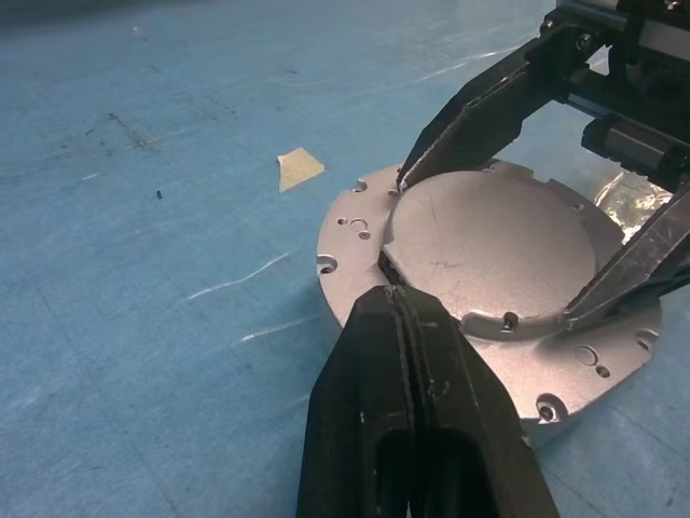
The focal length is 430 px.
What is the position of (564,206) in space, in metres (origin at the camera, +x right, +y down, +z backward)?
(0.064, -0.017, -0.122)

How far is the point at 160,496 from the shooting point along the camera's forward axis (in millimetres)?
112

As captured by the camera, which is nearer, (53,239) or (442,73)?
(53,239)

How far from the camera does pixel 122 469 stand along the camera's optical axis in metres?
0.116

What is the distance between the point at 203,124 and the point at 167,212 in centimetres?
7.9

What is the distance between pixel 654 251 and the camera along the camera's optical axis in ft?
0.302

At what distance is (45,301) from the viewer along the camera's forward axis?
154 millimetres

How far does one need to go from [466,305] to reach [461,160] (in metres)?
0.057

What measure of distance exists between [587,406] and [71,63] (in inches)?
14.38

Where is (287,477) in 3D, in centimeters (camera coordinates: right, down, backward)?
(-1.6, 5.8, -11.6)

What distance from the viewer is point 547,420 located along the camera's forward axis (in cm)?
9.4

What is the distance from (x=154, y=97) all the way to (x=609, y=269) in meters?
0.268

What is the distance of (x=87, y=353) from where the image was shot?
0.140 metres

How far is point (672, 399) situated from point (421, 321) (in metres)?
0.116

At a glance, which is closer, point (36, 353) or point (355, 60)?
point (36, 353)

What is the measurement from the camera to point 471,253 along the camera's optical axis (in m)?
0.111

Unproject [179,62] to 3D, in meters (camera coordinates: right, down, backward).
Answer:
(-0.120, -0.148, -0.301)

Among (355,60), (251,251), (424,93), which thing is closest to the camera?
(251,251)

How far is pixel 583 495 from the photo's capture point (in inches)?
4.55

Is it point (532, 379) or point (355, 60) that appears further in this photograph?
point (355, 60)

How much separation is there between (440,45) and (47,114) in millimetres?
286

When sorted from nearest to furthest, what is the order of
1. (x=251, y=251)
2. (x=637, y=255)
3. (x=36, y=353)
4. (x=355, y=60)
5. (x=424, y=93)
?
(x=637, y=255)
(x=36, y=353)
(x=251, y=251)
(x=424, y=93)
(x=355, y=60)

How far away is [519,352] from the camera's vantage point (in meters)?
0.101
